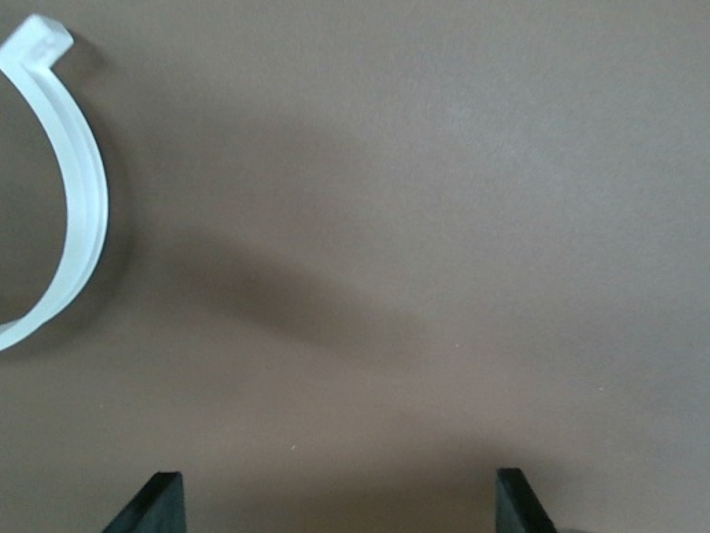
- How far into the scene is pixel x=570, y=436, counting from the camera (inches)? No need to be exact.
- Around 12 in.
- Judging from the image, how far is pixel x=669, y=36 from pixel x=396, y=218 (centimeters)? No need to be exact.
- Just about 15 cm.
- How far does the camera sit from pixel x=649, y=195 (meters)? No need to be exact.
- That's 0.26 m.
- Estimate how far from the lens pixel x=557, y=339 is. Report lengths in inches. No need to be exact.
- That's 11 in.
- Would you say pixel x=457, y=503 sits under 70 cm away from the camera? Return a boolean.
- True
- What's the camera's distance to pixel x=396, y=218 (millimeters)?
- That's 261 mm.
